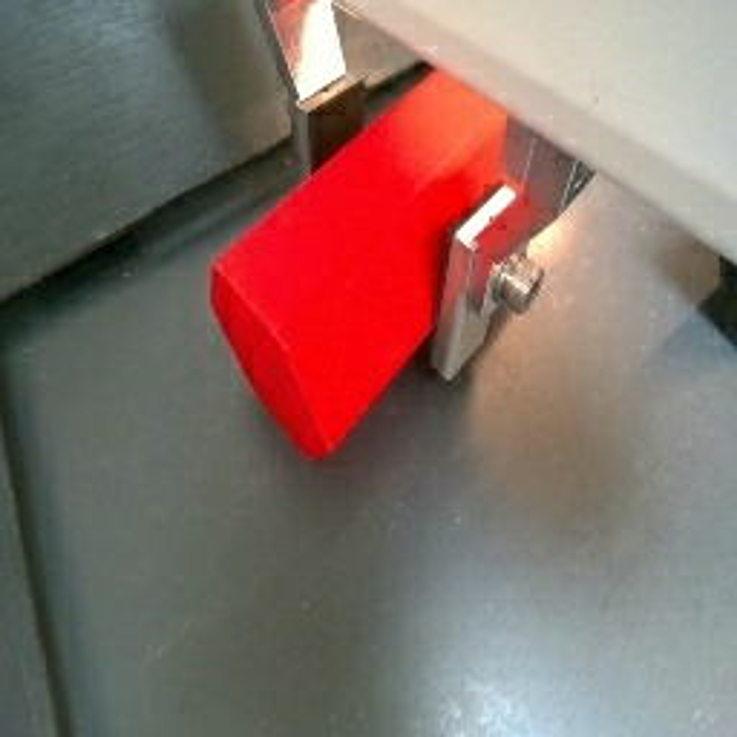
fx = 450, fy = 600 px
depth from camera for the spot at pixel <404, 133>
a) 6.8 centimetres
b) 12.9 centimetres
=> b) 12.9 centimetres
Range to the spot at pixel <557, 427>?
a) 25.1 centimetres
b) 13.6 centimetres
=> b) 13.6 centimetres
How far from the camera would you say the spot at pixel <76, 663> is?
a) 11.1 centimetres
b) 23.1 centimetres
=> a) 11.1 centimetres
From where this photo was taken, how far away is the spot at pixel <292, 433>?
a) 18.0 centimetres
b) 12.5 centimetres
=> b) 12.5 centimetres
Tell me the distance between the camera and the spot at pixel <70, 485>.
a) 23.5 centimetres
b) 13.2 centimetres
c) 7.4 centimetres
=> b) 13.2 centimetres
